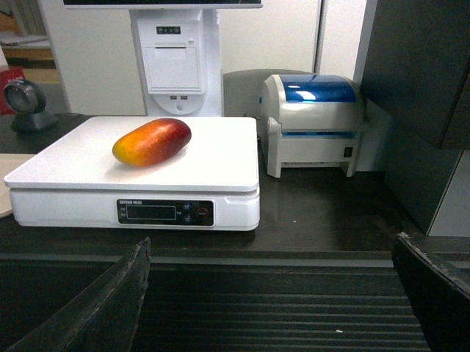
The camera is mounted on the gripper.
> If x increases rightward in the image, is the image x of the blue lid minus the image x of the round barcode scanner negative or positive?
positive
> If a vertical crop line were drawn between the round barcode scanner and the mango, which side, right or left, should you keep to retain the mango?
right
> In a depth visualization where nearer surfaces are drawn brighter, which would appear brighter, the white-and-blue printer or the round barcode scanner?
the white-and-blue printer
> If this photo were mirrored left-to-right, would the mango then appear to the left of the blue lid?
no
> Mirror this picture across its vertical midline: is the white-and-blue printer now left or right of centre?
left
> Measuring sideways from the white-and-blue printer, which edge of the frame, left or right, could a ruler reach in the shortest distance?
right
